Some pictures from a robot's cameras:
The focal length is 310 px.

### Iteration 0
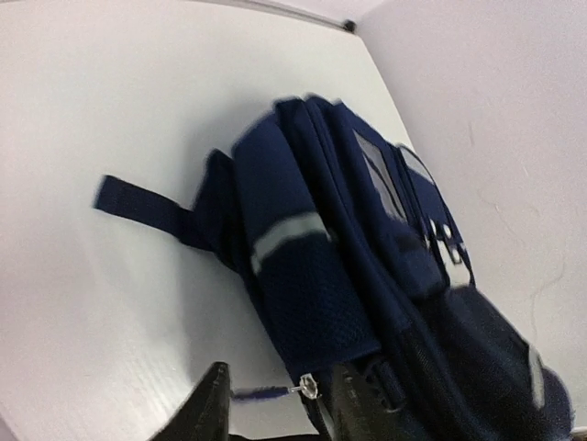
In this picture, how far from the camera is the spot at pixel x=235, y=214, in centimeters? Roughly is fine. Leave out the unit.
19
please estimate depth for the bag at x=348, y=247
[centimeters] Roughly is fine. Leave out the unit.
17

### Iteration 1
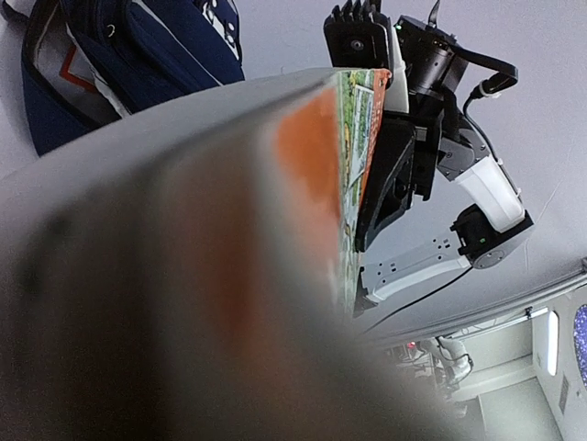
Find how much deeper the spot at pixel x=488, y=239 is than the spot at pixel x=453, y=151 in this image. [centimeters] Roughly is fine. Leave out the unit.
13
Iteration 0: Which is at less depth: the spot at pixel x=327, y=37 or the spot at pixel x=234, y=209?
spot at pixel x=234, y=209

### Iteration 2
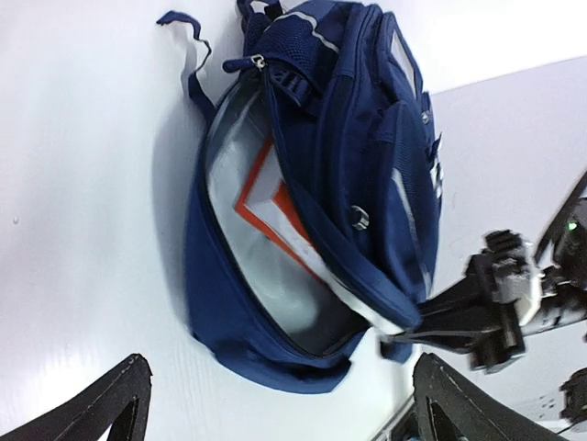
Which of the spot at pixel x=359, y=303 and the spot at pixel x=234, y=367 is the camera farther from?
spot at pixel x=234, y=367
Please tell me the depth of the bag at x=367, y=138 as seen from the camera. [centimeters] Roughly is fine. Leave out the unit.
23

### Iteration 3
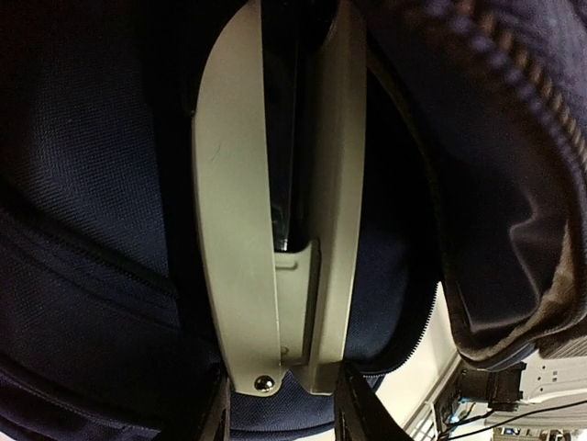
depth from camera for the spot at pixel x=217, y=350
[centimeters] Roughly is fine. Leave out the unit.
8

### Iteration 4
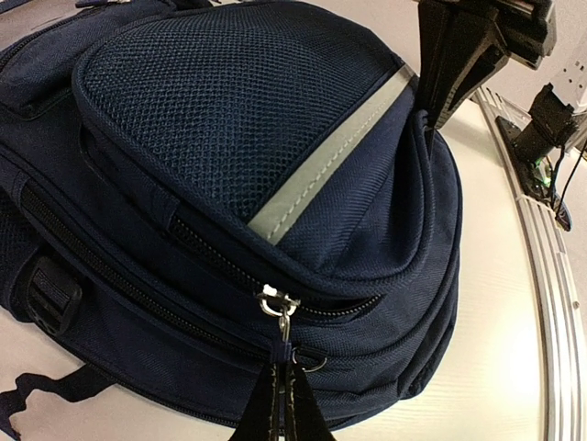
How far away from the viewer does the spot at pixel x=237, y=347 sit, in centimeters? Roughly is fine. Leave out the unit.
11
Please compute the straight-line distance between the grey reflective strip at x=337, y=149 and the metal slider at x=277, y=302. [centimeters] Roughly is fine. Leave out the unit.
6
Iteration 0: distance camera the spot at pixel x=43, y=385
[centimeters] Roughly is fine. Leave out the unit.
13
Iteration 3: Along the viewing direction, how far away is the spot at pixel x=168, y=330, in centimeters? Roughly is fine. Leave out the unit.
8
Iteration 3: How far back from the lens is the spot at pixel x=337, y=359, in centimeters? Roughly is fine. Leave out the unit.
8
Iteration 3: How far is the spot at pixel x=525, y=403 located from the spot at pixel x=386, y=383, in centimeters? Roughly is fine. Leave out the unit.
25
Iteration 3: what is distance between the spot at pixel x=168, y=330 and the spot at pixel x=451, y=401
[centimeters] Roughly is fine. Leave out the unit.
57
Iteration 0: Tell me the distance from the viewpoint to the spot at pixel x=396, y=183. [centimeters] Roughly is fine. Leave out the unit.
25
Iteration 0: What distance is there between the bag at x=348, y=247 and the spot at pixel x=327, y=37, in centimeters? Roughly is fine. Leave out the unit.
41
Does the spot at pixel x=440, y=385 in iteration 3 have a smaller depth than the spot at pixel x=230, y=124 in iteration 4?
no
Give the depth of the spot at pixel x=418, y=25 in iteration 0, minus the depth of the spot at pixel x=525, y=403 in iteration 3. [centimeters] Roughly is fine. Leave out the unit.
16
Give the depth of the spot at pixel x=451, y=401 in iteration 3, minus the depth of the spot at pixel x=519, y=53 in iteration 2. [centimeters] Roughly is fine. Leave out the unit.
-12
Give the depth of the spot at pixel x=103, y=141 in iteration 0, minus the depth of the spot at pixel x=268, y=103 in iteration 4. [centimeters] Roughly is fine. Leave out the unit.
8
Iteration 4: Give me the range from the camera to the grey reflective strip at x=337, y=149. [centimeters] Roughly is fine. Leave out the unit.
11
